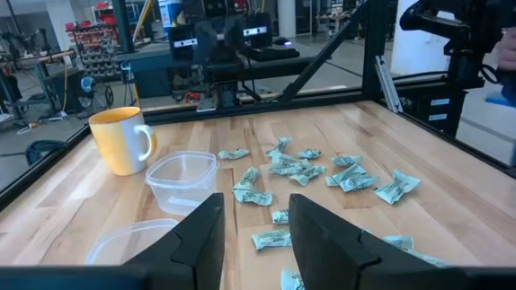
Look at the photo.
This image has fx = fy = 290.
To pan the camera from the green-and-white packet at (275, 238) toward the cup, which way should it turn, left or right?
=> left
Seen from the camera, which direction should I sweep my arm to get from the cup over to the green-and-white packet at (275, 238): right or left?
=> right
